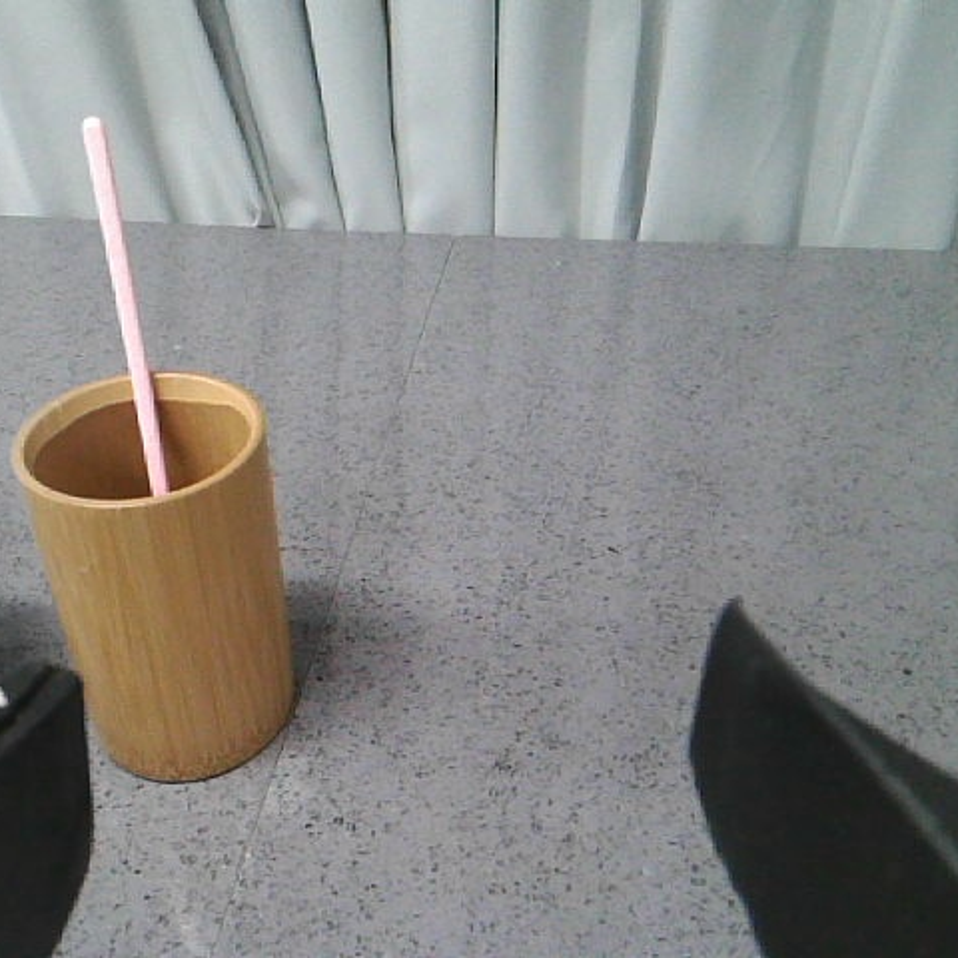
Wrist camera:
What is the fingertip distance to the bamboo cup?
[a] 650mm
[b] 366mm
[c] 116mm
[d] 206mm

[d] 206mm

